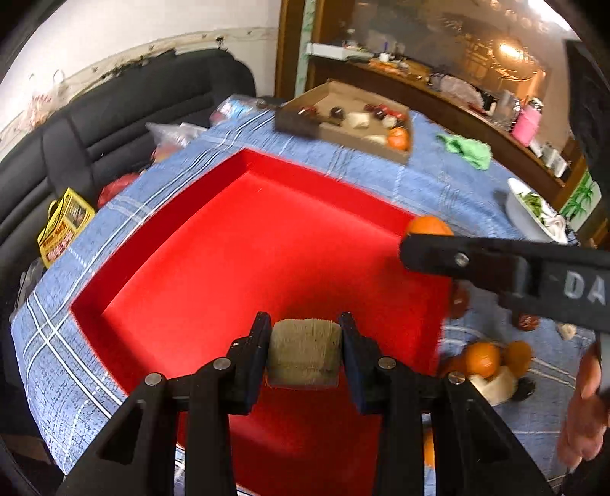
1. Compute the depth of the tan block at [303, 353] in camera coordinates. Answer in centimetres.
Around 9.2 cm
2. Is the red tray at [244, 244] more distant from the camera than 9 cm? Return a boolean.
True
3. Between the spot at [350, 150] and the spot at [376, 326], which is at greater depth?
The spot at [350, 150]
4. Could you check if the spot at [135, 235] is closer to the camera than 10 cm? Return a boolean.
False
